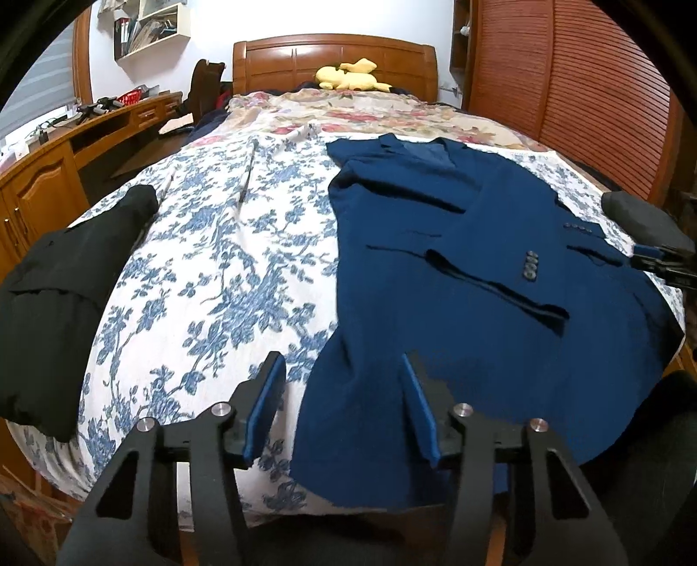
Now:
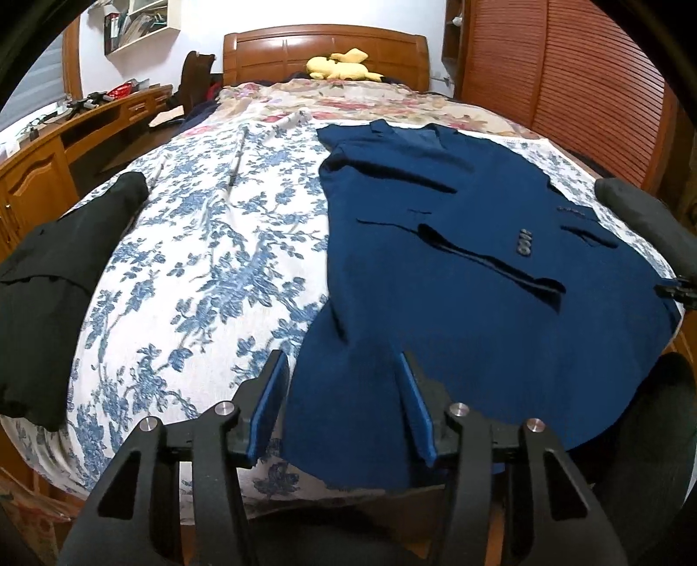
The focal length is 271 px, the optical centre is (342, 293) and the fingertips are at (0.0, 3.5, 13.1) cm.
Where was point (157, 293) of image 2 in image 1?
[168, 313]
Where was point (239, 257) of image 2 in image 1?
[250, 279]
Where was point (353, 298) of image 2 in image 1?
[361, 326]
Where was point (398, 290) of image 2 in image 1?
[405, 319]
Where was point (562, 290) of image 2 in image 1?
[566, 316]
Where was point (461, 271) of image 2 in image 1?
[467, 297]
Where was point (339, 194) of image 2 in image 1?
[348, 214]
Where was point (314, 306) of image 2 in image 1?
[323, 333]
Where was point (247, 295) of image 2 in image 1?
[258, 320]
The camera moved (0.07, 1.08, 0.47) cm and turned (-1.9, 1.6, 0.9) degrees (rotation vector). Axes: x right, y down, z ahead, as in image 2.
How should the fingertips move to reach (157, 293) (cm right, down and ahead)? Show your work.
Same point in image 1: (168, 313)
Lens distortion: too large to triangulate
Depth by eye ≈ 15.8 cm
Right of the camera ≈ -13.1 cm
Down from the camera ≈ 0.0 cm
From the fingertips = (right, down, depth) - fingertips = (-13.1, 0.0, 15.8) - (0.0, 3.5, 13.1) = (-13.1, -3.5, 2.7) cm
Between the fingers? no
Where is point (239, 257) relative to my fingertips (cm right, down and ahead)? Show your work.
Same point in image 1: (250, 279)
Lens distortion: too large to triangulate
Depth by eye ≈ 18.3 cm
Right of the camera ≈ -7.4 cm
Down from the camera ≈ -2.6 cm
From the fingertips = (right, down, depth) - fingertips = (-7.4, -2.6, 18.3) - (0.0, 3.5, 13.1) = (-7.4, -6.1, 5.2) cm
Between the fingers? no
